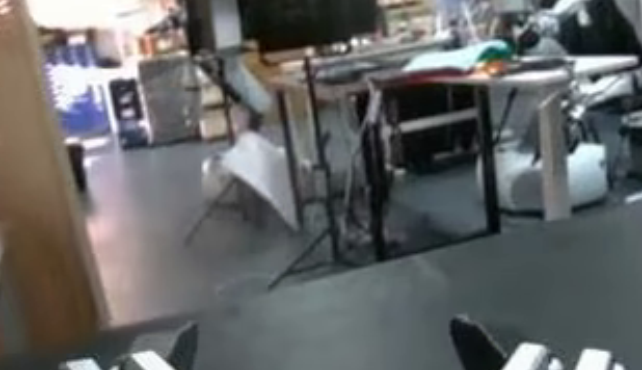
I'm trying to tell which is farther from the camera, the spot at x=248, y=129 or the spot at x=485, y=104.
spot at x=248, y=129
How far does the spot at x=113, y=94 lie from the point of view of this shot (meters)?
6.09
In this picture, how far from the camera is the spot at x=125, y=233 (meters)?
3.84
Find how much deeper the spot at x=79, y=113 is than the spot at x=325, y=337 in this image. Give it in meters.
5.45
For this image, determine the depth of the spot at x=154, y=200. Give it in meters.
4.39
